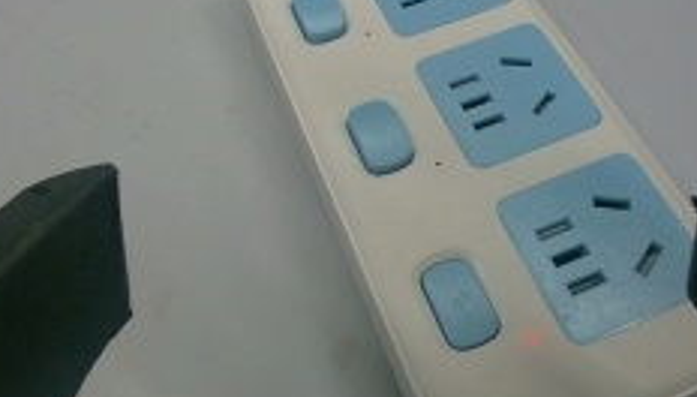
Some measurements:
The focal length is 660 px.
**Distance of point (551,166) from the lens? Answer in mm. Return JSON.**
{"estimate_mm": 145}

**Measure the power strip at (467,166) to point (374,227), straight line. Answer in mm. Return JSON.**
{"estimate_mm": 25}

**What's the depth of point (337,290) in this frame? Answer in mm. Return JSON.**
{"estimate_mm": 166}

